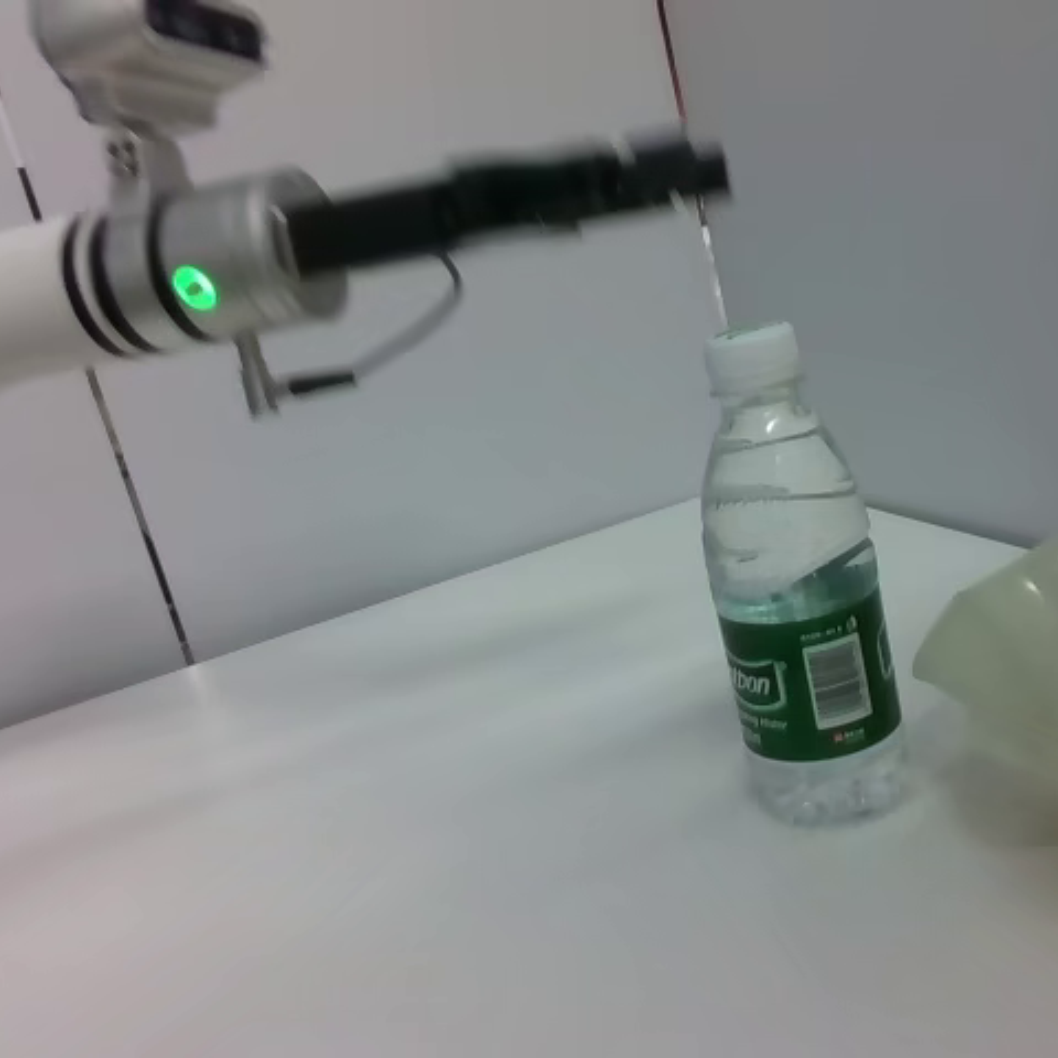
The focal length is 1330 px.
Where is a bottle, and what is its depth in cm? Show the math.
Position in the image: (792, 571)
Endpoints: (749, 332), (838, 820)
Span in the image = √((838 − 749)² + (820 − 332)²) = 496 px
Physical span ≈ 17.5 cm
Depth = focal length × physical span / span in the image = 1330 × 17.5 / 496 = 46.9 cm
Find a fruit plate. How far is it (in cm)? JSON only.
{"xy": [1037, 649], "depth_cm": 51.2}
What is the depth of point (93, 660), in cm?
79.9
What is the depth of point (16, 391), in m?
0.76
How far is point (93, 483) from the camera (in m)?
0.78
